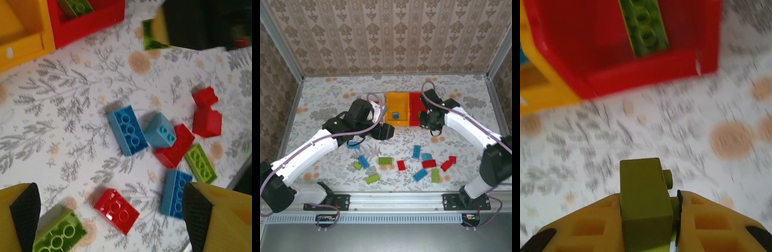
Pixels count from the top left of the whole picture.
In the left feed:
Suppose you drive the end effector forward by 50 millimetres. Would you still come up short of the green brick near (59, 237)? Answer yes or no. yes
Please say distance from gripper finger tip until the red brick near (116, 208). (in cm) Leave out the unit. 20.9
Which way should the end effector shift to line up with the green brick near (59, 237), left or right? left
